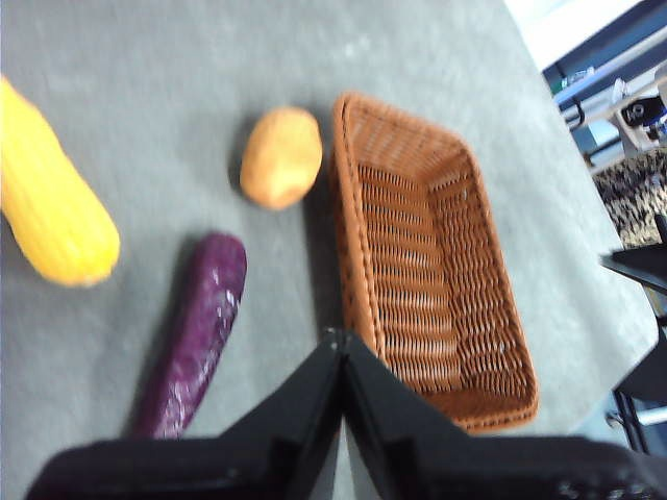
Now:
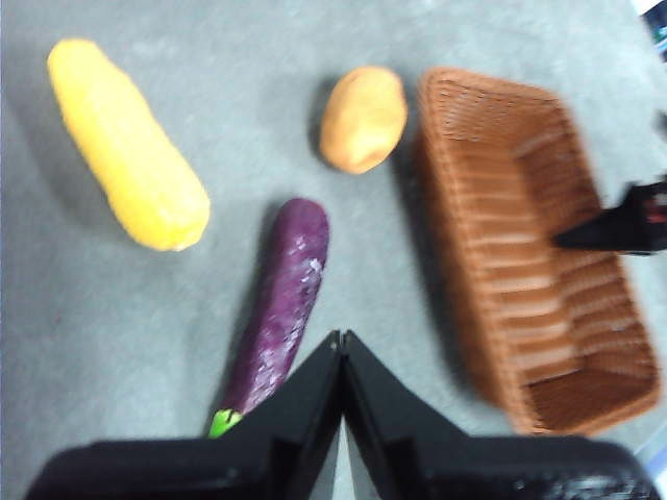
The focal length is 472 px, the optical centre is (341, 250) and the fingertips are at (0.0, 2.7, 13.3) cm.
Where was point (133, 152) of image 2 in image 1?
[41, 186]
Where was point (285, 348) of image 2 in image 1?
[197, 381]
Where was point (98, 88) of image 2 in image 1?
[6, 122]
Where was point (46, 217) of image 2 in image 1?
out of view
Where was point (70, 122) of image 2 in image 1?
out of view
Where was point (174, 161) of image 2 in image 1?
[84, 195]
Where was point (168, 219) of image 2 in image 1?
[76, 252]
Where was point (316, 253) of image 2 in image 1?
[232, 286]
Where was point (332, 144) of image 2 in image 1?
[252, 181]
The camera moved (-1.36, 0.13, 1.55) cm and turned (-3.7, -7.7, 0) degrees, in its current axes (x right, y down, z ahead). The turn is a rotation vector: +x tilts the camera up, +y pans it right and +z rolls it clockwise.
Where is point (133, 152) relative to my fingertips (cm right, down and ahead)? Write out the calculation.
In image 1: (41, 186)
Lens distortion: small, but the parallax is too slight for a reliable depth
Depth ≈ 25.7 cm
Right of the camera = (x − centre x) × depth / focal length = (133 − 341) × 25.7 / 472 = -11.3 cm
Down from the camera = (y − centre y) × depth / focal length = (152 − 250) × 25.7 / 472 = -5.3 cm
Offset = (right, down, depth) − fingertips = (-11.3, -5.3, 25.7) − (0.0, 2.7, 13.3) = (-11.3, -8.0, 12.4) cm
Would closing now pinch that exact spot? no
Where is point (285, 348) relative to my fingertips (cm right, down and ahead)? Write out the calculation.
In image 1: (197, 381)
Lens distortion: small
Without the rotation = (197, 381) rotated by (3.7, 7.7, 0) degrees = (266, 345)
Parallax in x = 266 − 285 = -19 px
Pixels from centre = 266 − 341 = -75 px
Depth = (focal length × move right − pixels from centre × move ahead) / parallax = (472 × (-1.36) − (-75) × 1.55) / (-19) = (-641.92 − (-116.25)) / (-19) = -525.67 / (-19) = 27.7 cm
Right of the camera = (x − centre x) × depth / focal length = (285 − 341) × 27.7 / 472 = -3.3 cm
Down from the camera = (y − centre y) × depth / focal length = (348 − 250) × 27.7 / 472 = 5.8 cm
Offset = (right, down, depth) − fingertips = (-3.3, 5.8, 27.7) − (0.0, 2.7, 13.3) = (-3.3, 3.1, 14.4) cm
Would closing now pinch that exact spot? no
